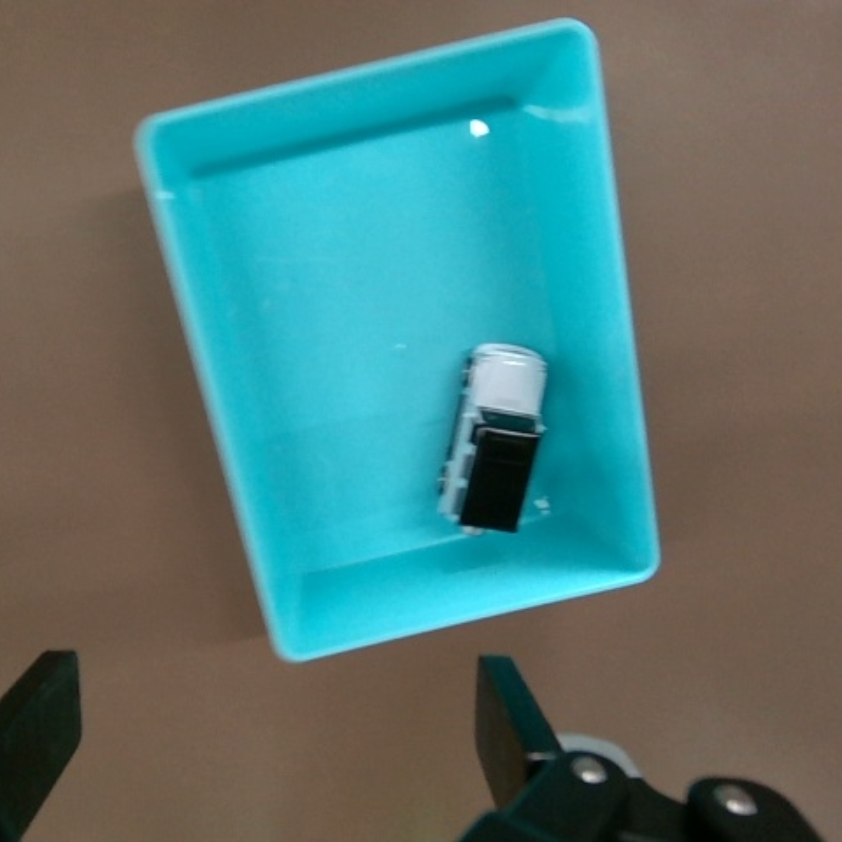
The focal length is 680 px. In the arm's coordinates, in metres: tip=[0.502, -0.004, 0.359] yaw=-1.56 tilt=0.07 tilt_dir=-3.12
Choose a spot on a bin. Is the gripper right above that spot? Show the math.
Bin: pixel (342, 335)
Where the gripper would land: (308, 421)
Offset right in the picture ≈ 0.026 m
Offset up in the picture ≈ 0.062 m
Picture right, in the arm's axes = (cos(yaw), sin(yaw)) = (cos(-1.56), sin(-1.56)) = (0.011, -1.000)
Picture up, in the arm's axes = (-sin(yaw), cos(yaw)) = (1.000, 0.011)
Move = offset right · picture right + offset up · picture up = 0.026 · (0.011, -1.000) + 0.062 · (1.000, 0.011) = (0.062, -0.025) m
New position = tip + move = (0.502, -0.004) + (0.062, -0.025) = (0.564, -0.029) m
Length of the move = √(0.062² + (-0.025)²) = 0.067 m
Lined up (within 0.02 m)? 0.067 ≥ 0.02, so no
